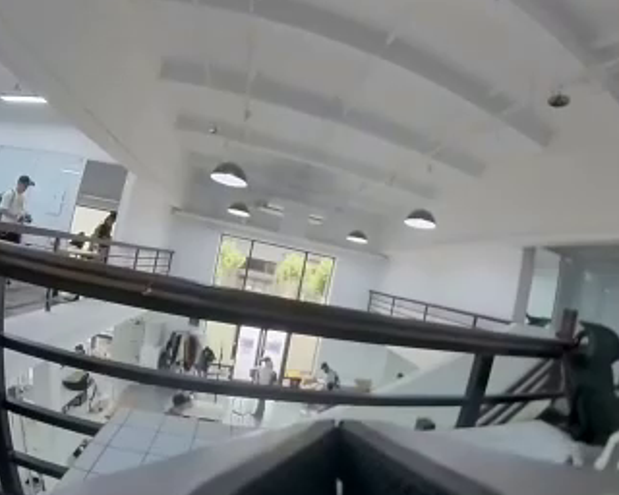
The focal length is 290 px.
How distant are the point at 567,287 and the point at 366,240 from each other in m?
4.35

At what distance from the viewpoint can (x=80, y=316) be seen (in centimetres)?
322.4

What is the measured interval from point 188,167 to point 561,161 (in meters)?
7.24

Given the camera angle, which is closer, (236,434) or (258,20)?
(236,434)

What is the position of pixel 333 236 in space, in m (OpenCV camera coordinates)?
(0.566, -0.254, 6.815)

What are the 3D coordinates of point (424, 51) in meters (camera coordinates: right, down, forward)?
(1.251, -2.242, 2.851)

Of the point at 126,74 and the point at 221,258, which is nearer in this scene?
the point at 126,74

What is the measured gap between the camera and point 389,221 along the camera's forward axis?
7.02 m

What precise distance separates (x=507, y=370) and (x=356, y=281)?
4264 millimetres

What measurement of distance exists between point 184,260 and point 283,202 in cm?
260.0

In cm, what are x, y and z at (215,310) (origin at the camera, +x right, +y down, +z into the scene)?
(-20.6, 13.5, 61.2)

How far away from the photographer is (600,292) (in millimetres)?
3924

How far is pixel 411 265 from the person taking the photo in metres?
6.53

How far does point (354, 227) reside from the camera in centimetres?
690.4

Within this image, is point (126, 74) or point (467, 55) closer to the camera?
point (467, 55)

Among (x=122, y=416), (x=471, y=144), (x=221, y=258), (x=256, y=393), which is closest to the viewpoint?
(x=122, y=416)

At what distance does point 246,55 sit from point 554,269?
19.935 feet

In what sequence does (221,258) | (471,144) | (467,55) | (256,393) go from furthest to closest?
1. (221,258)
2. (471,144)
3. (467,55)
4. (256,393)

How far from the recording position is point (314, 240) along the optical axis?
21.912 ft

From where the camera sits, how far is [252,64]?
3.57 m

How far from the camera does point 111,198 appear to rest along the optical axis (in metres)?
4.69

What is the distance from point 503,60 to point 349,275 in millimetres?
5229

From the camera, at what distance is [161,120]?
452.3 cm
